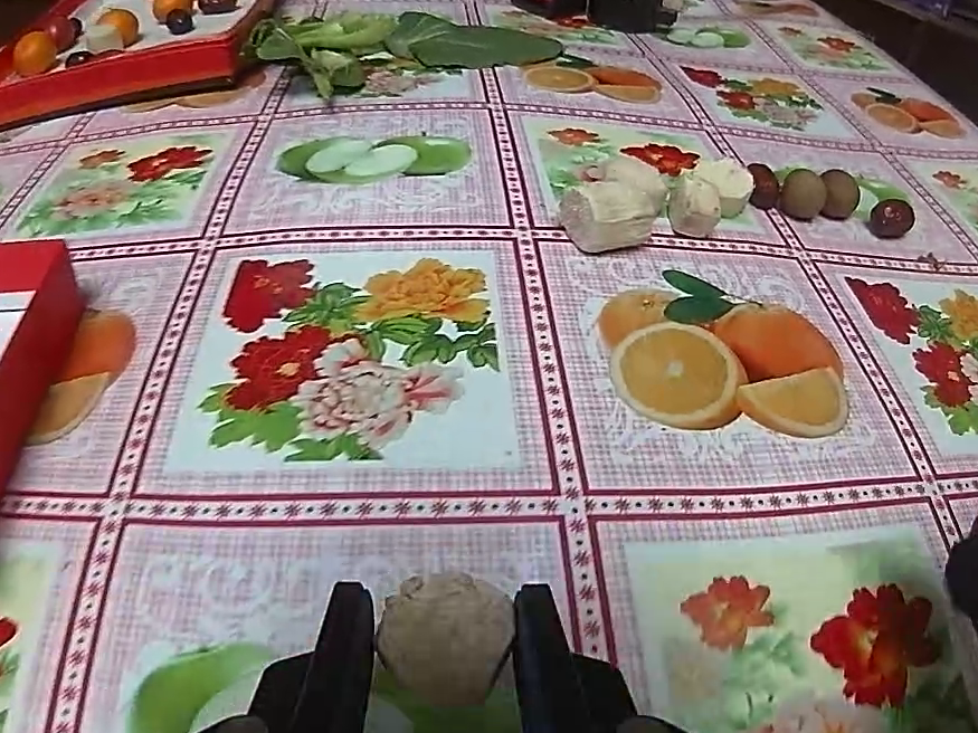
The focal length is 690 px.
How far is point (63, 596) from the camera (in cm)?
15.2
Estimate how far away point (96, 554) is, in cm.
16.1
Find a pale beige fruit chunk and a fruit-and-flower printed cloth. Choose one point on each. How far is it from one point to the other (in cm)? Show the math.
Pale beige fruit chunk: pixel (447, 634), depth ≈ 11.3 cm
Fruit-and-flower printed cloth: pixel (730, 363), depth ≈ 21.1 cm
Gap in the image plane ≈ 10.8 cm
Depth gap = 21.1 − 11.3 = 9.8 cm
Total distance = √(gap in the image plane² + depth gap²) = √(10.8² + 9.8²) = 14.6 cm
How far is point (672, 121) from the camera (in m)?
0.340
